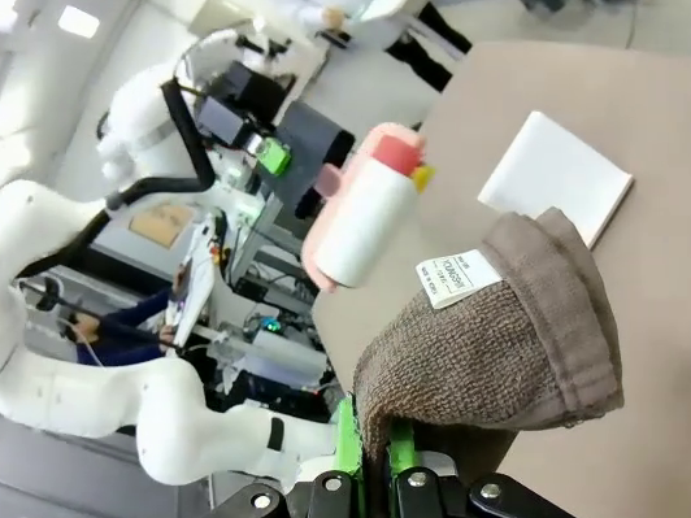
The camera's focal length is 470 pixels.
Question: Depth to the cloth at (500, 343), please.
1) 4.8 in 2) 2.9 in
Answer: 1

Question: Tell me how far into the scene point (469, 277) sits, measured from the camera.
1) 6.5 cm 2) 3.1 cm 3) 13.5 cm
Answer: 3

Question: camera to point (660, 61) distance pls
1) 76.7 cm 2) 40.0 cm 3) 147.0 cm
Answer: 2

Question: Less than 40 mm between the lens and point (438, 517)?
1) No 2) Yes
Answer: 1

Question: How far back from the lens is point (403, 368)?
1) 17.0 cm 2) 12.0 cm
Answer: 2

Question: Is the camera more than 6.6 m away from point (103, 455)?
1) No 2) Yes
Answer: 1

